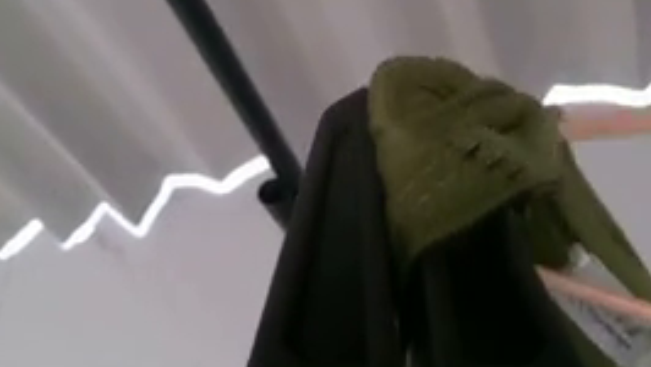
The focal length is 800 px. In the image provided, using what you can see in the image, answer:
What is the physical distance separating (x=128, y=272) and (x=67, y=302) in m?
0.143

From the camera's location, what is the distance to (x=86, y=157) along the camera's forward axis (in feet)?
5.021

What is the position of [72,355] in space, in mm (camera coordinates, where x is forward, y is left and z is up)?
(1553, 495, -337)

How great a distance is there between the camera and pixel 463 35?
52.82 inches

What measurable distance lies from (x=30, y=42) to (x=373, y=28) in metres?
0.582

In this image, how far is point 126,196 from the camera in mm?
1639

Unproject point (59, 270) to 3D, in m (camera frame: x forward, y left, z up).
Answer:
(1.686, 0.567, -0.185)

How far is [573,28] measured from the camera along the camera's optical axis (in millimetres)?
1350

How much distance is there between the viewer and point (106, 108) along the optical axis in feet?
4.823

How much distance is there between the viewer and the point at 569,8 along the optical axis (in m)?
1.314

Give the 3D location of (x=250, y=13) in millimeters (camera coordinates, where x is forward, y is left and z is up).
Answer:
(1294, 123, 284)

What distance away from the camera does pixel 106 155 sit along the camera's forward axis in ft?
5.088

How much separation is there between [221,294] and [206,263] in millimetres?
85

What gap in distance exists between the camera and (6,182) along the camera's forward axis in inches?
61.77

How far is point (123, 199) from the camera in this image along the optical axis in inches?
64.52

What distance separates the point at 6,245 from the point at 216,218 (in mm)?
520

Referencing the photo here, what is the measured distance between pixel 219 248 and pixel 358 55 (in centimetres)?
49.2
